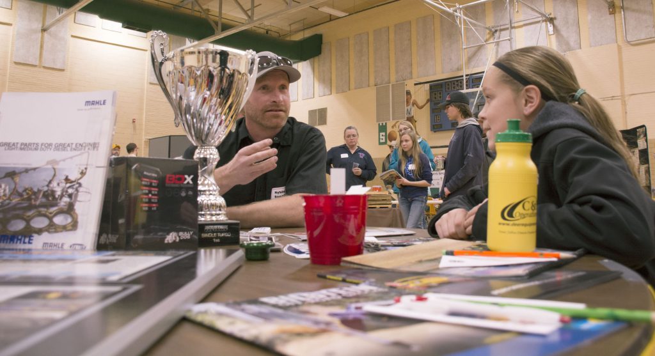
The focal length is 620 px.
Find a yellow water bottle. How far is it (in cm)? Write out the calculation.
Position in the image: (512, 192)
Edges: (510, 250), (514, 119)
Size in the image = sqrt((514 - 510)^2 + (250 - 119)^2) = 131 px
Real size ≈ 18.1 cm
Depth = focal length * real size / size in the image = 620 * 18.1 / 131 = 85.7 cm
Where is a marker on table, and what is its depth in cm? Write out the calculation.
Position in the image: (508, 254)
Edges: (444, 252), (575, 255)
Size in the image = sqrt((575 - 444)^2 + (255 - 252)^2) = 131 px
Real size ≈ 17.4 cm
Depth = focal length * real size / size in the image = 620 * 17.4 / 131 = 82.4 cm
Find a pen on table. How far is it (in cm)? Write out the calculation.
Position in the image: (481, 310)
Edges: (399, 302), (569, 319)
Size in the image = sqrt((569 - 399)^2 + (319 - 302)^2) = 171 px
Real size ≈ 14.6 cm
Depth = focal length * real size / size in the image = 620 * 14.6 / 171 = 52.9 cm
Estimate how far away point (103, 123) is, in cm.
89.5
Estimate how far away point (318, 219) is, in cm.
82.4
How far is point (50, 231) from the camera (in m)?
0.84
